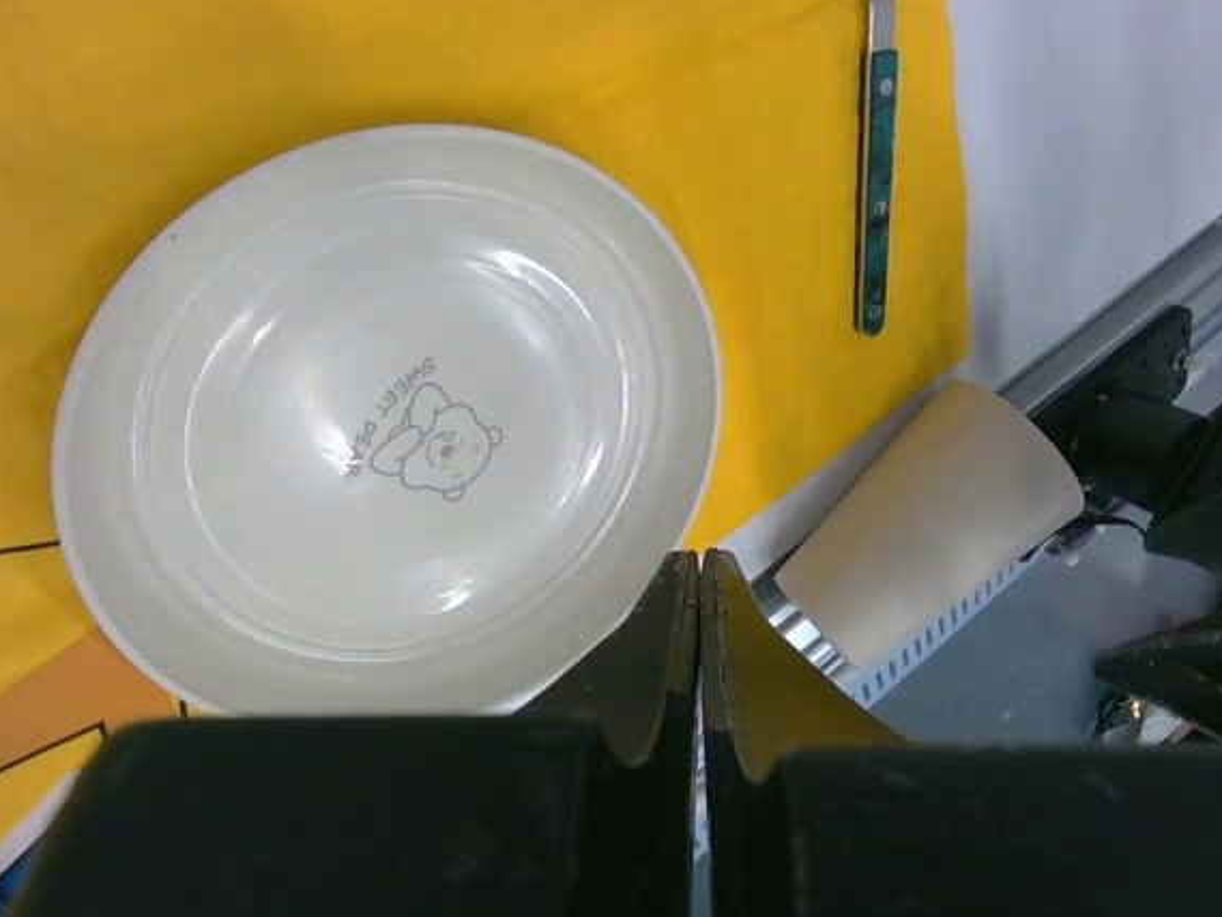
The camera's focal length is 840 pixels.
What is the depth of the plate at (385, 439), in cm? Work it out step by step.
Physical size: about 19.3 cm
Opposite edges: (59, 419), (718, 419)
Size in pixels = 718 - 59 = 659 px
Distance from the camera = focal length * physical size / size in pixels = 840 * 19.3 / 659 = 24.6 cm
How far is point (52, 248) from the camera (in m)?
0.198
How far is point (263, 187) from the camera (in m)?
0.201
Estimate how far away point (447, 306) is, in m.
0.255
